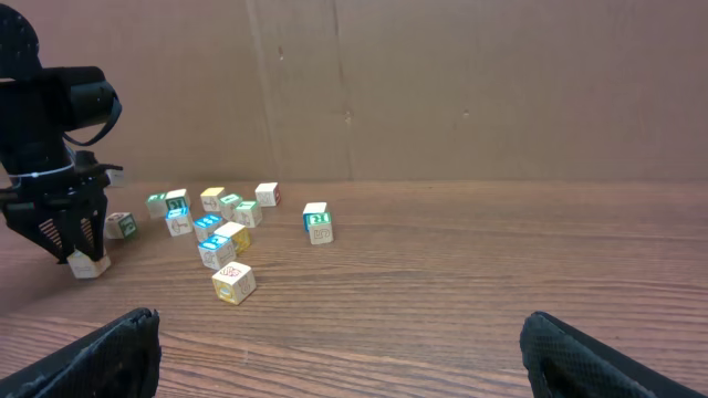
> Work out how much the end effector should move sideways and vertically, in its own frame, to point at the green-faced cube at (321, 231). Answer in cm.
left: 4.1 centimetres and down: 16.6 centimetres
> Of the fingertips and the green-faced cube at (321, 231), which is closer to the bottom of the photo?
the fingertips
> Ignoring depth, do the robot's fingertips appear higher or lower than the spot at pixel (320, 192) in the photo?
lower
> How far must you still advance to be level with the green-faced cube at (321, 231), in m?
0.340 metres
